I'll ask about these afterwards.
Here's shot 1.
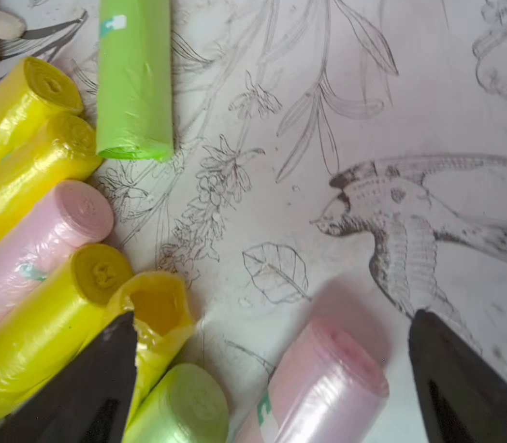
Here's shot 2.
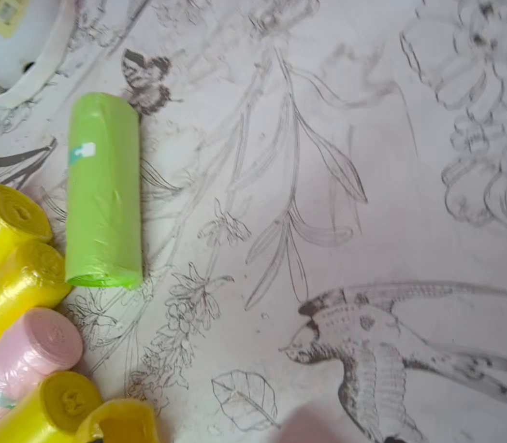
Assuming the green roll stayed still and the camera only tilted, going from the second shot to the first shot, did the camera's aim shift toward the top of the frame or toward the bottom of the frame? Toward the bottom of the frame.
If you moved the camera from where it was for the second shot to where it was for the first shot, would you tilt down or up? Down.
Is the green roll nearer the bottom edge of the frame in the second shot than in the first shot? Yes.
